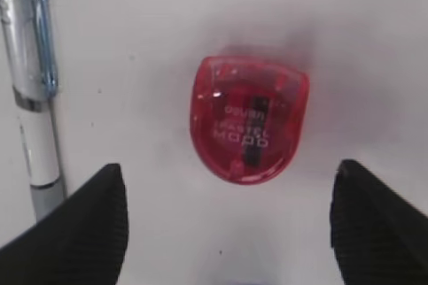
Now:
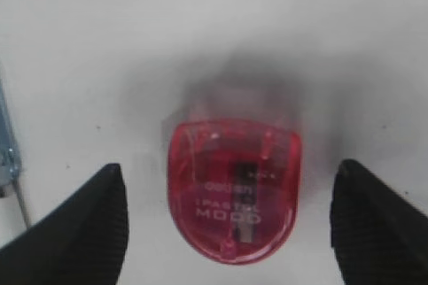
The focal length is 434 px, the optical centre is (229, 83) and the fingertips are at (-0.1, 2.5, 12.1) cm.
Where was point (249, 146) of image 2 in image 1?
[264, 80]
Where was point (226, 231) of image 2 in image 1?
[237, 152]
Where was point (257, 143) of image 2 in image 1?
[272, 78]
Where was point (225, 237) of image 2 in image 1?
[235, 158]
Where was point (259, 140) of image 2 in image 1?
[273, 75]
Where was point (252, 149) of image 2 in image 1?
[267, 82]
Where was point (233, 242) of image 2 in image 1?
[242, 163]
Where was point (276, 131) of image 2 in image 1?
[288, 70]
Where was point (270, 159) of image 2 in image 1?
[281, 93]
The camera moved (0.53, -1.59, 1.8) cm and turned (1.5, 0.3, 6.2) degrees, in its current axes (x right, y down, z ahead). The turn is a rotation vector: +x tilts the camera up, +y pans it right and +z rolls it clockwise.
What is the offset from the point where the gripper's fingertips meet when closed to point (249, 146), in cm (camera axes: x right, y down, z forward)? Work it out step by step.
Match in image 1: (264, 80)
Lens distortion: small
With the camera's turn undone = (264, 80) rotated by (-1.5, -0.3, -6.2) degrees = (262, 88)
Disparity in y = 88 - 146 = -58 px
Pixels from centre = 88 - 83 = 5 px
Depth = (focal length · move down - pixels from centre · move ahead) / disparity = (434 · (-1.59) - 5 · 1.8) / (-58) = (-690.06 - 9) / (-58) = -699.06 / (-58) = 12.1 cm
Right of the camera = (x - centre x) · depth / focal length = (249 - 229) · 12.1 / 434 = 0.6 cm
Down from the camera = (y - centre y) · depth / focal length = (146 - 83) · 12.1 / 434 = 1.8 cm
From the fingertips = (right, down, depth) - fingertips = (0.6, 1.8, 12.1) - (-0.1, 2.5, 12.1) = (0.7, -0.7, 0.0) cm
Would closing now pinch that exact spot? yes
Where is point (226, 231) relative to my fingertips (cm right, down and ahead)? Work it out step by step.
Match in image 1: (237, 152)
Lens distortion: small
With the camera's turn undone = (237, 152) rotated by (-1.5, -0.3, -6.2) degrees = (243, 163)
Disparity in y = 163 - 231 = -68 px
Pixels from centre = 163 - 83 = 80 px
Depth = (focal length · move down - pixels from centre · move ahead) / disparity = (434 · (-1.59) - 80 · 1.8) / (-68) = (-690.06 - 144) / (-68) = -834.06 / (-68) = 12.3 cm
Right of the camera = (x - centre x) · depth / focal length = (226 - 229) · 12.3 / 434 = -0.1 cm
Down from the camera = (y - centre y) · depth / focal length = (231 - 83) · 12.3 / 434 = 4.2 cm
From the fingertips = (right, down, depth) - fingertips = (-0.1, 4.2, 12.3) - (-0.1, 2.5, 12.1) = (0.0, 1.7, 0.2) cm
Would closing now pinch that exact spot? maybe
